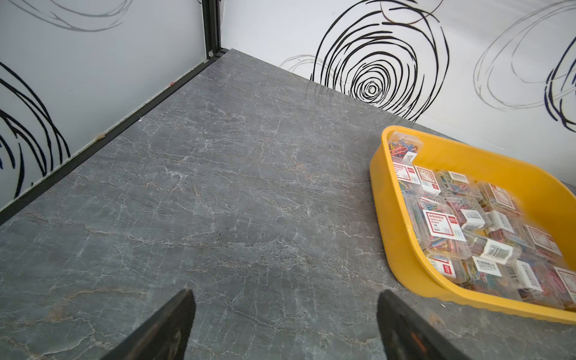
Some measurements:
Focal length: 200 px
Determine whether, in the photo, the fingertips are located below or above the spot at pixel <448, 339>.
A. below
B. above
B. above
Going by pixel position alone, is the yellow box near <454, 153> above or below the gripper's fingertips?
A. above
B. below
A. above
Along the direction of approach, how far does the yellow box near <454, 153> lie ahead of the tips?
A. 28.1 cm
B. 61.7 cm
A. 28.1 cm
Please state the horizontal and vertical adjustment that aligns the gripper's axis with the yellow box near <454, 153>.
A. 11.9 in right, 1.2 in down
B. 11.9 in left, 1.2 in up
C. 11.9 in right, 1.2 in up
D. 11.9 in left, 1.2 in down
A. 11.9 in right, 1.2 in down
